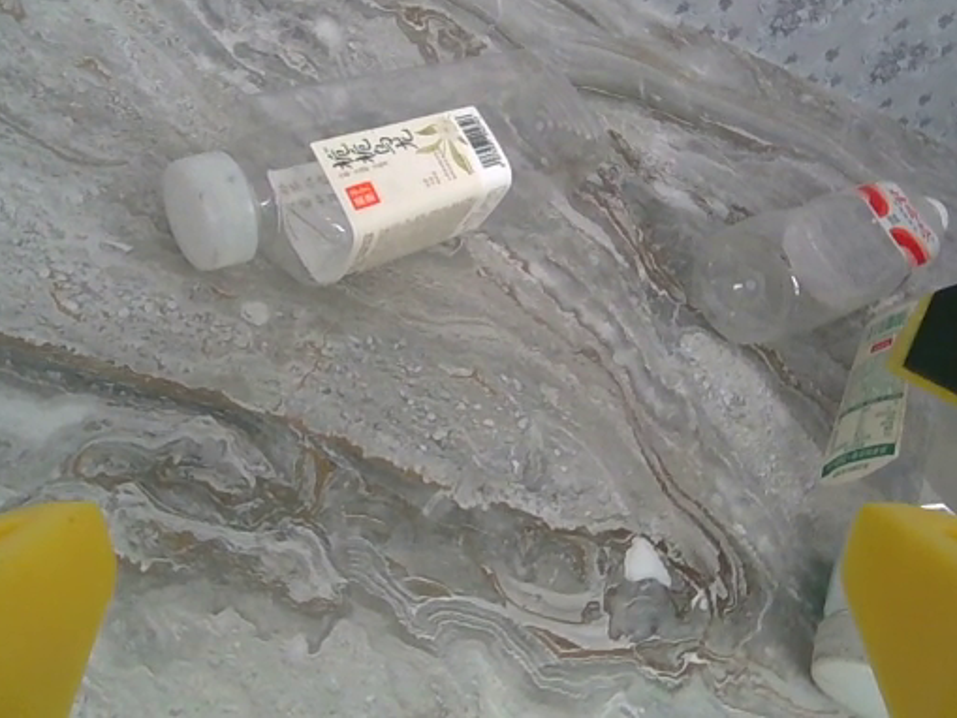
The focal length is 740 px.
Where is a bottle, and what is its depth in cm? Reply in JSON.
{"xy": [781, 275], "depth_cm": 33.9}
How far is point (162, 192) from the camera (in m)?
0.284
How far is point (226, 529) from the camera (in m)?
0.229
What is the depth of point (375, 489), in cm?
25.7
